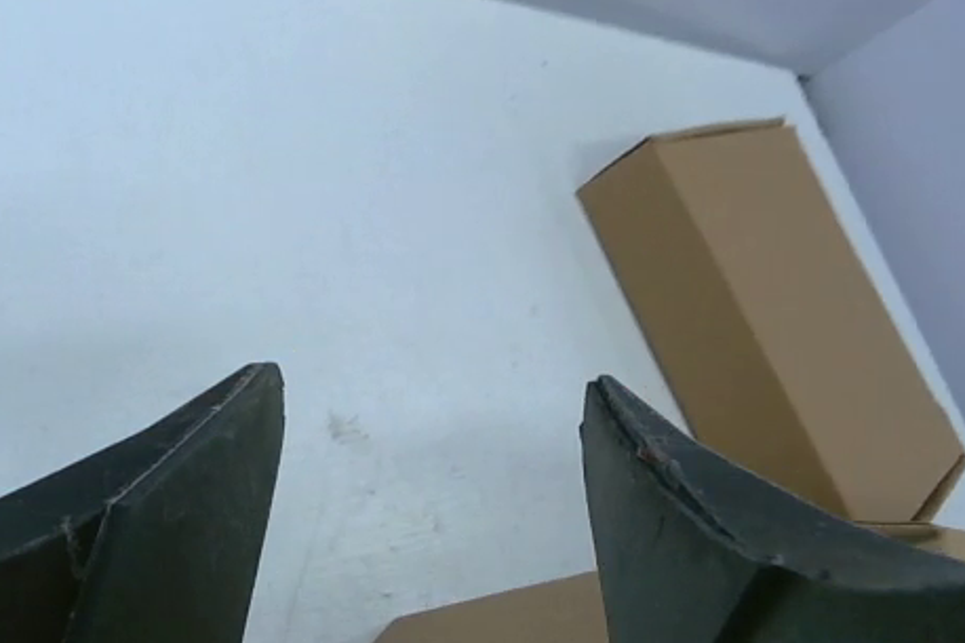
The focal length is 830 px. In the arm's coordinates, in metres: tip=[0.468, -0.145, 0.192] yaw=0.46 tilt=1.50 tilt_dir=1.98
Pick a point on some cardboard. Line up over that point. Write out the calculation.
Cardboard: at (791, 374)
Going straight down, the gripper lands at: (131, 584)
Offset right in the picture ≈ 0.298 m
Offset up in the picture ≈ 0.146 m
Picture right, in the arm's axes = (cos(yaw), sin(yaw)) = (cos(0.46), sin(0.46)) = (0.896, 0.444)
Picture up, in the arm's axes = (-sin(yaw), cos(yaw)) = (-0.444, 0.896)
Move = offset right * picture right + offset up * picture up = 0.298 * (0.896, 0.444) + 0.146 * (-0.444, 0.896) = (0.202, 0.263) m
Goal = tip + move = (0.468, -0.145) + (0.202, 0.263) = (0.670, 0.118) m
Length of the move = sqrt(0.202^2 + 0.263^2) = 0.332 m
Lined up before the move (within 0.02 m)? 0.332 >= 0.02, so no
